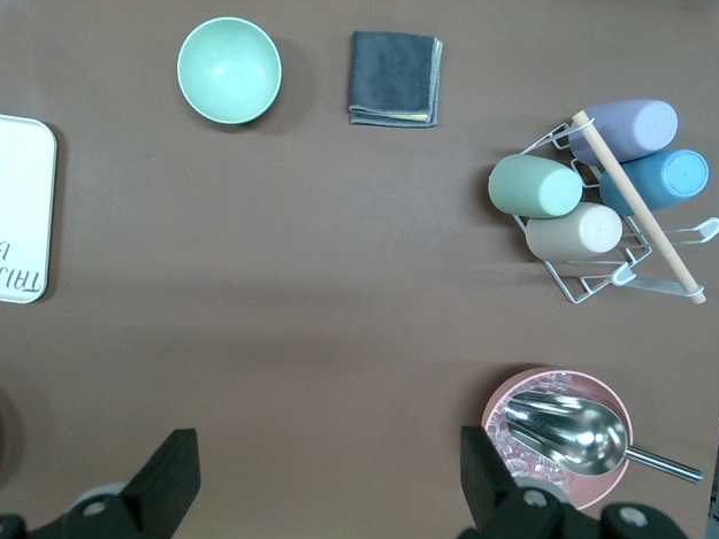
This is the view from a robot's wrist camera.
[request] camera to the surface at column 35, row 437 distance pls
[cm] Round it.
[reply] It's about 68 centimeters away.
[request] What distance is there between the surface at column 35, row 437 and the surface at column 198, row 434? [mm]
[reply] Straight line: 252 millimeters.
